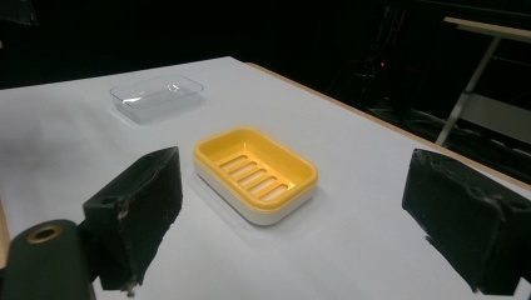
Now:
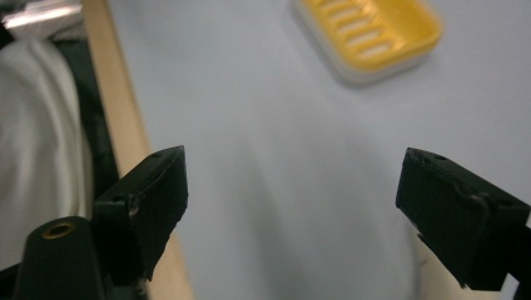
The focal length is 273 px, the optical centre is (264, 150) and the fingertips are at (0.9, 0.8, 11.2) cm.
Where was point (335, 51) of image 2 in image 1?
[242, 200]
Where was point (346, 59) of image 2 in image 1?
[253, 204]
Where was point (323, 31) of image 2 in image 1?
[229, 186]
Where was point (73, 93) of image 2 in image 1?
out of view
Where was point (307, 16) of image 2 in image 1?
[213, 177]
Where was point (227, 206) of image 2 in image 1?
out of view
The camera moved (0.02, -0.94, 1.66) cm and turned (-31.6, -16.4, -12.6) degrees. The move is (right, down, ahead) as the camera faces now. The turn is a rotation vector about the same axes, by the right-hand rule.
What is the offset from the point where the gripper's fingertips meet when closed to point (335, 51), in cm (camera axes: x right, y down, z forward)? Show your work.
Match in image 1: (242, 200)
Lens distortion: small
With the camera's turn undone = (242, 200) rotated by (31.6, 16.4, 12.6) degrees = (330, 46)
Parallax in x = 330 − 335 = -5 px, too small to triangulate
Depth ≈ 22.1 cm
Right of the camera = (x − centre x) × depth / focal length = (335 − 264) × 22.1 / 273 = 5.7 cm
Down from the camera = (y − centre y) × depth / focal length = (51 − 150) × 22.1 / 273 = -8.0 cm
From the fingertips = (right, down, depth) − fingertips = (5.7, -8.0, 22.1) − (0.9, 0.8, 11.2) = (4.8, -8.8, 10.9) cm
Would the fingertips close on that exact spot? no
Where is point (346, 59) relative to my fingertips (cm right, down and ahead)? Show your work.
Match in image 1: (253, 204)
Lens distortion: small
With the camera's turn undone = (253, 204) rotated by (31.6, 16.4, 12.6) degrees = (341, 53)
Parallax in y = 53 − 59 = -6 px, too small to triangulate
Depth ≈ 21.4 cm
Right of the camera = (x − centre x) × depth / focal length = (346 − 264) × 21.4 / 273 = 6.4 cm
Down from the camera = (y − centre y) × depth / focal length = (59 − 150) × 21.4 / 273 = -7.1 cm
From the fingertips = (right, down, depth) − fingertips = (6.4, -7.1, 21.4) − (0.9, 0.8, 11.2) = (5.5, -7.9, 10.2) cm
Would the fingertips close on that exact spot? no
